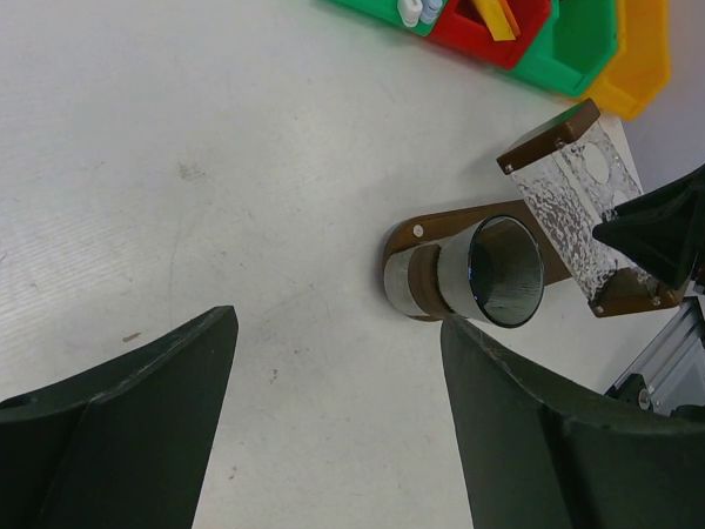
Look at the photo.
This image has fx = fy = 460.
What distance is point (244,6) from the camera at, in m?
0.388 m
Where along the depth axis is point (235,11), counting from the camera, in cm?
38.3 cm
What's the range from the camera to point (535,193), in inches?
16.5 in
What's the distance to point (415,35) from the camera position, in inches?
19.1 in
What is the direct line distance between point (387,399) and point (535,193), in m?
0.233 m
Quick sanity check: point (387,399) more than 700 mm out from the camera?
No
